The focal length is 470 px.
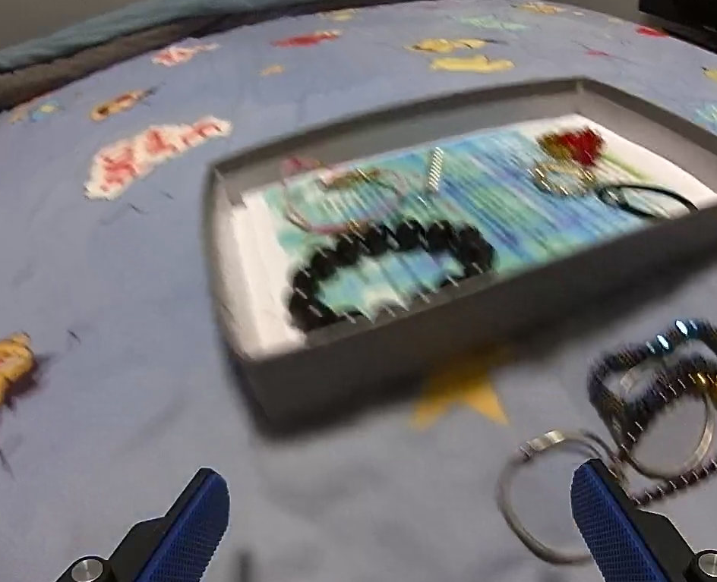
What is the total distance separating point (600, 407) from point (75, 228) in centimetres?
36.5

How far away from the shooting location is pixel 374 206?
265mm

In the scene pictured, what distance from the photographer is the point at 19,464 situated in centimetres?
14.9

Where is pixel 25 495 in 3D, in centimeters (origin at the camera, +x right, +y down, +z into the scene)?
(-13.6, 7.5, 13.8)

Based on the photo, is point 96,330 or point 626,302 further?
point 96,330

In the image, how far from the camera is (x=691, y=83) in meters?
0.450

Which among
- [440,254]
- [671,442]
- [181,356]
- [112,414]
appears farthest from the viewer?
[440,254]

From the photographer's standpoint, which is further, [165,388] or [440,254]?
[440,254]

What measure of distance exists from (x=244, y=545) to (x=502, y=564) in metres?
0.082

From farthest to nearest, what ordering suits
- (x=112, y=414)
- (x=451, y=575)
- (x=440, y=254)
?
(x=440, y=254)
(x=112, y=414)
(x=451, y=575)

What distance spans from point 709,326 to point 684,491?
7.8 cm

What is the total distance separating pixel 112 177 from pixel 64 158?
15.8 centimetres

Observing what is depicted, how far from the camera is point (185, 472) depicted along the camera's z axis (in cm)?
14.7

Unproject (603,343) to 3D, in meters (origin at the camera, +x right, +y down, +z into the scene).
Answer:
(0.100, 0.020, 0.172)

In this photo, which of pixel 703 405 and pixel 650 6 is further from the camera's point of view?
pixel 650 6

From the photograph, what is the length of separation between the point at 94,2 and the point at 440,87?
215.4cm

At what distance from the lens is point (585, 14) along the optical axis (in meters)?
0.875

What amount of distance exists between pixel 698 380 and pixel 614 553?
118mm

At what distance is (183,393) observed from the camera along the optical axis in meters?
0.175

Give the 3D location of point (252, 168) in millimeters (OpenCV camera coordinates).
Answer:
(-69, -80, 290)

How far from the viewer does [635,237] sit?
158 millimetres

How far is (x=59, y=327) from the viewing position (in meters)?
0.233

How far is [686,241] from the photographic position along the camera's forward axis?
0.577 ft
